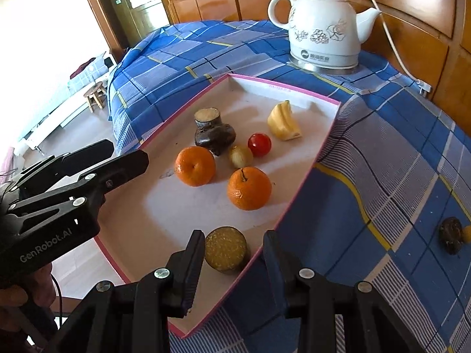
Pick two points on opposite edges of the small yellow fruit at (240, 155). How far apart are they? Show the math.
Actual size ≈ 2.3 cm
Edge pixels: (230, 159), (251, 152)
Apparent size = √((251 - 230)² + (159 - 152)²) = 22 px
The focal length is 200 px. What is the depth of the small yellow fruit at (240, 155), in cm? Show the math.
Depth = focal length · actual size / apparent size = 200 · 2.3 / 22 = 20.9 cm
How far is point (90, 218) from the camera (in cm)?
7.6
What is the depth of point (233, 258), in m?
0.142
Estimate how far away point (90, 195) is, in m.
0.087
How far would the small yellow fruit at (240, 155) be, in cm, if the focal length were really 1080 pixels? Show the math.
Depth = focal length · actual size / apparent size = 1080 · 2.3 / 22 = 112.9 cm
